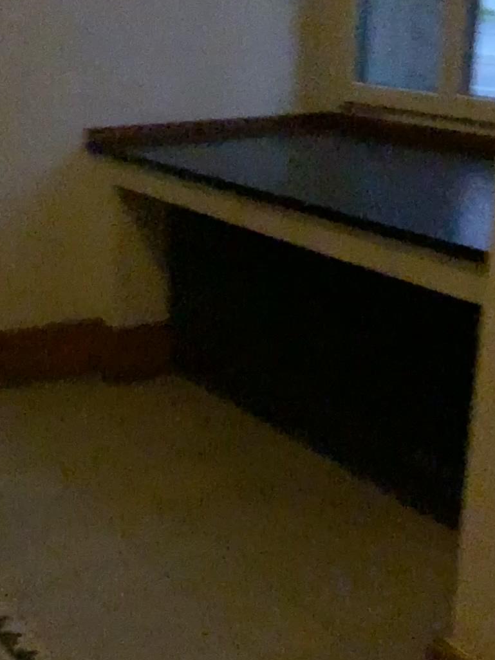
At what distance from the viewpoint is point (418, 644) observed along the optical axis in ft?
8.04

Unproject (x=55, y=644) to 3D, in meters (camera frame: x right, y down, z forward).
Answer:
(-0.45, 0.74, 2.40)

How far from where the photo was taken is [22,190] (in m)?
3.75

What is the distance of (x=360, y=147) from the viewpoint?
4135 mm

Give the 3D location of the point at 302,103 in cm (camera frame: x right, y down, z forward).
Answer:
(22, -91, 417)

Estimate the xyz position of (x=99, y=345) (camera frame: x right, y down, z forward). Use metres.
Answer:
(-0.57, 0.06, 3.98)

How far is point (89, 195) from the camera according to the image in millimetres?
3869

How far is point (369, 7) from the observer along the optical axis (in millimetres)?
4091

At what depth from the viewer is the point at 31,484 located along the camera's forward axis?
3.13 meters

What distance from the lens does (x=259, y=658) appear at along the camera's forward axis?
2379 mm

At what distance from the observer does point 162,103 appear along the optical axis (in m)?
3.91

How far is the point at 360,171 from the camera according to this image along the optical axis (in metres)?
4.04
